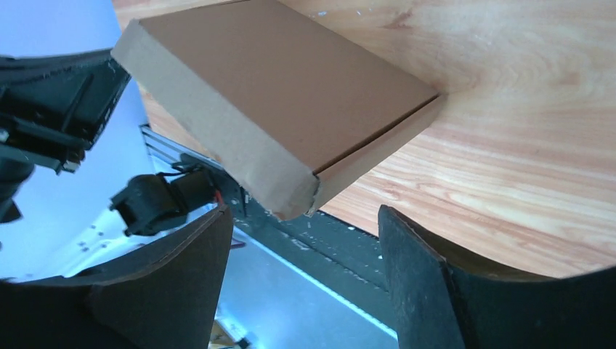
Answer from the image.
Operator: How far apart, point to point, are the spot at pixel x=453, y=194 and the spot at pixel x=417, y=333?
(1) 36.4 cm (2) 18.3 cm (3) 25.8 cm (4) 51.4 cm
Robot: 2
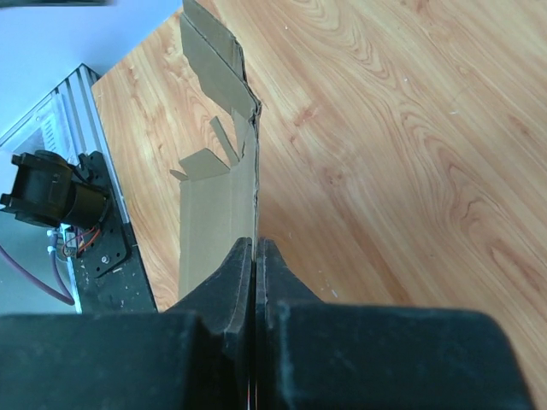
Operator: How far apart, point to point, are the spot at pixel x=100, y=114 and the spot at pixel x=180, y=282?
(1) 98.5 cm (2) 34.6 cm (3) 49.0 cm (4) 69.5 cm
Robot: 2
